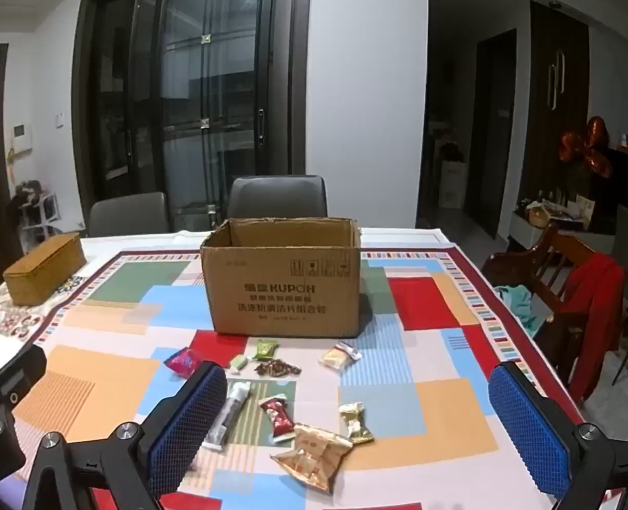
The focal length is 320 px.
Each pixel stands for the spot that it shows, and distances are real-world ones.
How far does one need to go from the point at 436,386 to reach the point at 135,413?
0.413m

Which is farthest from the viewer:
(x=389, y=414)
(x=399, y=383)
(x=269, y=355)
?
(x=269, y=355)

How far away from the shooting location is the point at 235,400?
1.186 feet

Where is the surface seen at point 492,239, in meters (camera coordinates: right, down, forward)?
(1.727, -0.168, 2.758)

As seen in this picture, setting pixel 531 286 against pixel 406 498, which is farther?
pixel 531 286

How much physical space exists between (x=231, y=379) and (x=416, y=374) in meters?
0.258

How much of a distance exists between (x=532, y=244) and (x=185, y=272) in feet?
7.684

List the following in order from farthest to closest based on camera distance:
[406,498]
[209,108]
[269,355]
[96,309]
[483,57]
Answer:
[483,57]
[209,108]
[96,309]
[269,355]
[406,498]

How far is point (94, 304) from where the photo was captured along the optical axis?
588mm

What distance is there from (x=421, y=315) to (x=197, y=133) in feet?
5.373

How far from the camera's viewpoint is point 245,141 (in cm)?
167.1

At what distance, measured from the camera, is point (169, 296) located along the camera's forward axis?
616 millimetres

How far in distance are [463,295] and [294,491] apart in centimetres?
48.0

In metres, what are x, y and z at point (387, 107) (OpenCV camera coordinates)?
(0.342, -0.737, 1.434)

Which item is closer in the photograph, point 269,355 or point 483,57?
point 269,355

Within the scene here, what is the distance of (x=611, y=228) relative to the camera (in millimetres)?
1941

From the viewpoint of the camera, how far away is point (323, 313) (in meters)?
0.464

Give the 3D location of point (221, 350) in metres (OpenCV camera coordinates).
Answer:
(-0.147, 0.146, 0.466)

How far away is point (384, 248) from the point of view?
80.6cm

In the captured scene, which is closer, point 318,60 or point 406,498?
point 406,498

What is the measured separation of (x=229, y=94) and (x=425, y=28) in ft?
3.558

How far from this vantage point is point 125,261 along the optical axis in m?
0.790

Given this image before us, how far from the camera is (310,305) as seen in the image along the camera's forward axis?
0.461m
